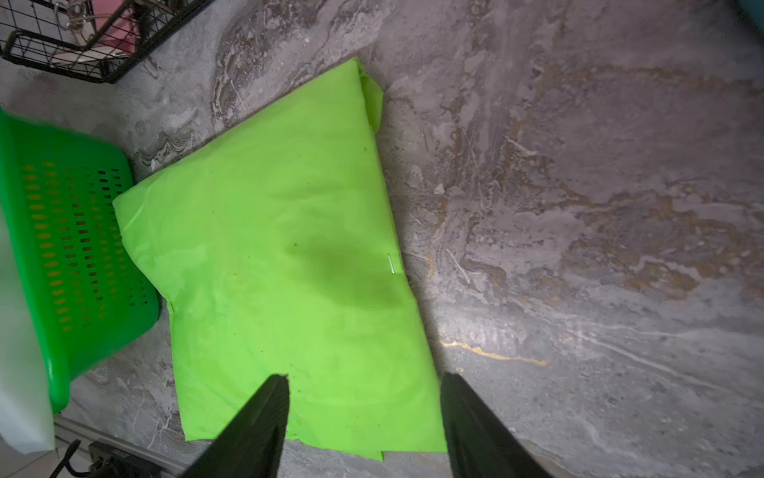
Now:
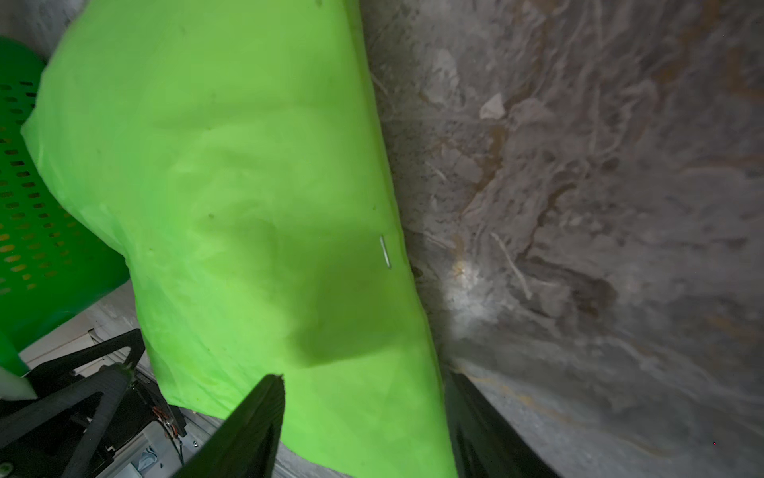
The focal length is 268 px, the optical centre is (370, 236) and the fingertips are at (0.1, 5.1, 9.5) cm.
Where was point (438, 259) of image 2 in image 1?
[420, 267]
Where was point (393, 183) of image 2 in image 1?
[395, 225]
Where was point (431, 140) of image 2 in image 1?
[412, 204]
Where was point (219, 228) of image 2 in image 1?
[299, 251]
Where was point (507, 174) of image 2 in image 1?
[449, 219]
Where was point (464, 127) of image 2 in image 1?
[427, 198]
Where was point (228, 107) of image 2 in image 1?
[315, 187]
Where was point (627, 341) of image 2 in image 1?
[516, 298]
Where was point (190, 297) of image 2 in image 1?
[256, 307]
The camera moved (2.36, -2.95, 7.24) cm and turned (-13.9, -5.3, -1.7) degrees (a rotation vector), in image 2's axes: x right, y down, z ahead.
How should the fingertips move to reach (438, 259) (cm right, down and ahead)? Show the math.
In image 1: (420, 267)
Lens distortion: small
Without the rotation = (420, 267) rotated by (13.9, 5.3, 1.7) degrees = (446, 203)
Disparity in y = 203 - 259 = -56 px
Pixels from centre = 203 - 236 = -33 px
Depth = (focal length * move down - pixels from centre * move ahead) / disparity = (268 * (-2.95) - (-33) * 7.24) / (-56) = (-790.6 - (-238.92)) / (-56) = -551.68 / (-56) = 9.9 cm
Right of the camera = (x - centre x) * depth / focal length = (438 - 370) * 9.9 / 268 = 2.5 cm
Down from the camera = (y - centre y) * depth / focal length = (259 - 236) * 9.9 / 268 = 0.8 cm
Offset = (right, down, depth) - fingertips = (2.5, 0.8, 9.9) - (0.1, 5.1, 9.5) = (2.4, -4.3, 0.4) cm
If I closed now, would that point be between the fingertips? no
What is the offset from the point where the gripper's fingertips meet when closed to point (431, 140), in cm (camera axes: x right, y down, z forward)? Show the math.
In image 1: (412, 204)
Lens distortion: small
Without the rotation = (412, 204) rotated by (13.9, 5.3, 1.7) degrees = (443, 135)
Disparity in x = 443 - 431 = 12 px
Pixels from centre = 443 - 370 = 73 px
Depth = (focal length * move right - pixels from centre * move ahead) / disparity = (268 * 2.36 - 73 * 7.24) / 12 = (632.48 - 528.52) / 12 = 103.96 / 12 = 8.7 cm
Right of the camera ~ 2.0 cm
Down from the camera ~ -2.9 cm
Offset = (right, down, depth) - fingertips = (2.0, -2.9, 8.7) - (0.1, 5.1, 9.5) = (1.9, -8.0, -0.8) cm
If I closed now, would that point be between the fingertips? no
